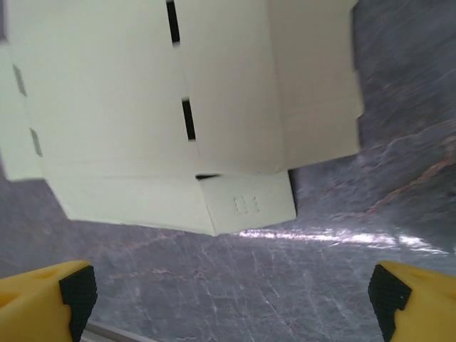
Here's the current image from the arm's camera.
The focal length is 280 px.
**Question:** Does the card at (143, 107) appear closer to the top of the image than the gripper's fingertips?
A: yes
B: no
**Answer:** A

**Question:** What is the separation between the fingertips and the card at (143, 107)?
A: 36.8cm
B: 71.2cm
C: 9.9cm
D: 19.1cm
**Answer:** C

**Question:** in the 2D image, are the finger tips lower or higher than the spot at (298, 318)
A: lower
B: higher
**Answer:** B

